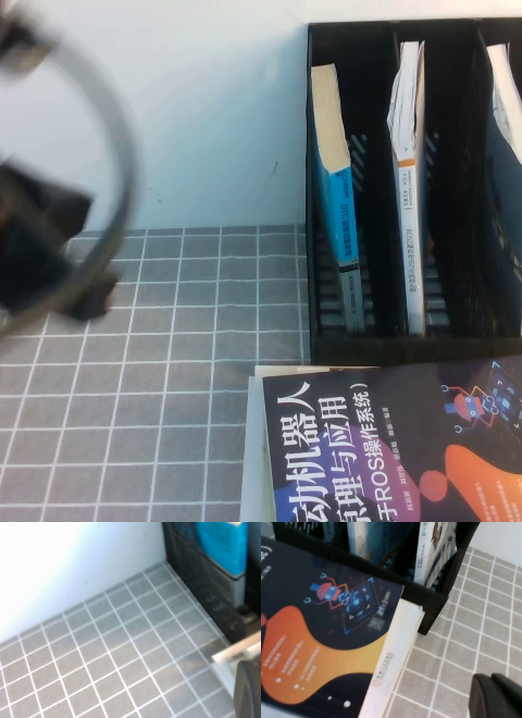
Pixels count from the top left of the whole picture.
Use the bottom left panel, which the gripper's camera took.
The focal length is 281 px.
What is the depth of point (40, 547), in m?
0.514
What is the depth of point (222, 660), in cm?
44.8
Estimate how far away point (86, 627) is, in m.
0.608
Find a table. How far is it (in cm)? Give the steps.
Position in the image: (107, 648)
Edges: (9, 640), (225, 640)
Size in the image = 225 - 9 = 216 px
Real size ≈ 45.4 cm
Distance from the camera = focal length * real size / size in the image = 281 * 45.4 / 216 = 59.1 cm
